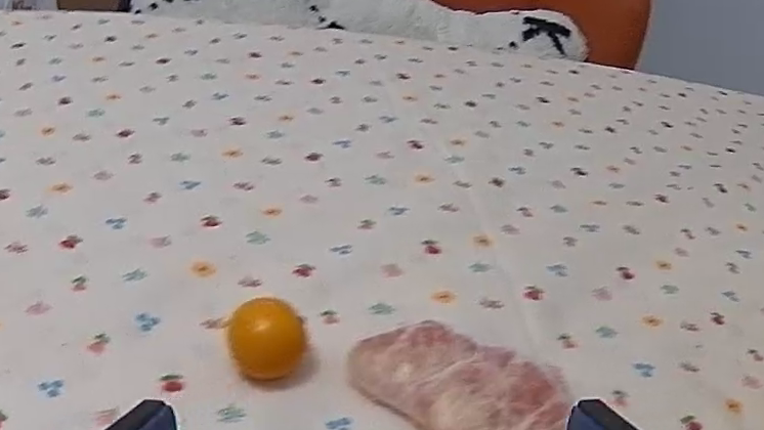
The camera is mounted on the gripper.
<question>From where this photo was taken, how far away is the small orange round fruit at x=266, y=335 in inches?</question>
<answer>8.9 inches</answer>
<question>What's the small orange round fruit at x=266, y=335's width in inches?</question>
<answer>0.9 inches</answer>
